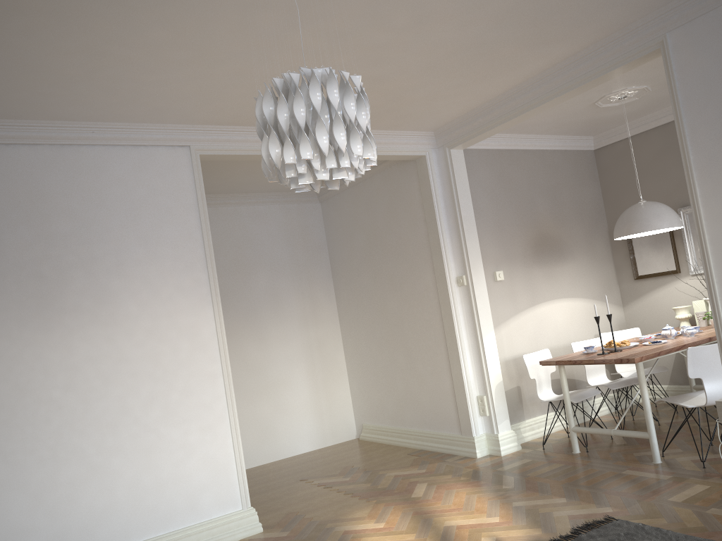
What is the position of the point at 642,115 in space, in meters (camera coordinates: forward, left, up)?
(5.94, -2.68, 1.57)

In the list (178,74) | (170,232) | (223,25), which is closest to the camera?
(223,25)

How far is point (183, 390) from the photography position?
4.08 metres

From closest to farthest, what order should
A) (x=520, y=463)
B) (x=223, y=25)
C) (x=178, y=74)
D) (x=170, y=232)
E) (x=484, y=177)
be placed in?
(x=223, y=25) < (x=178, y=74) < (x=170, y=232) < (x=520, y=463) < (x=484, y=177)

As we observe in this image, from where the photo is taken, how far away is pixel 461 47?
3679 millimetres

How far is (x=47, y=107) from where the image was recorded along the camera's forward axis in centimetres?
359

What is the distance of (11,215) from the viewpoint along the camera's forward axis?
12.2 feet

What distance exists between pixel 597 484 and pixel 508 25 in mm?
2893

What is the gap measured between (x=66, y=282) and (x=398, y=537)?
2515mm

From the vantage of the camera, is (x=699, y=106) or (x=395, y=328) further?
(x=395, y=328)

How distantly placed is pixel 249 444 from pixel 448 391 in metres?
2.15

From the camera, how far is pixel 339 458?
604cm

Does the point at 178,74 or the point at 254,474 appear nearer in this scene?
the point at 178,74

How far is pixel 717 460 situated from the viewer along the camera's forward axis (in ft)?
13.6

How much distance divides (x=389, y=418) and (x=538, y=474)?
6.93ft

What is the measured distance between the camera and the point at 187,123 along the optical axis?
4212 millimetres

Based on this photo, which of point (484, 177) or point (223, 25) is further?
point (484, 177)

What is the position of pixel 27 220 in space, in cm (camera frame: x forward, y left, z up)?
(374, 200, 36)

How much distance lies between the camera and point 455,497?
4256 millimetres

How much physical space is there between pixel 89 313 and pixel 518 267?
12.2ft

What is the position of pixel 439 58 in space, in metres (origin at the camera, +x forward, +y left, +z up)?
(3.78, -0.48, 1.35)

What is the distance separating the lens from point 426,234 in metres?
5.54

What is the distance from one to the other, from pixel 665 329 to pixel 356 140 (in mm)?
4146
